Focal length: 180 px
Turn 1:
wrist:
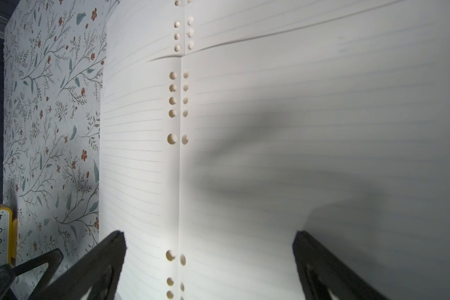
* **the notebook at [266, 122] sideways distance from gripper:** 3.6 cm to the right
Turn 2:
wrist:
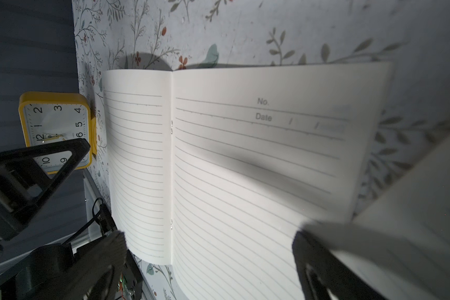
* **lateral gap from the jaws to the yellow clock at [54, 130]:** 29.5 cm to the left
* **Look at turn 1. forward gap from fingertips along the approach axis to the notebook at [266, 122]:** 4.6 cm
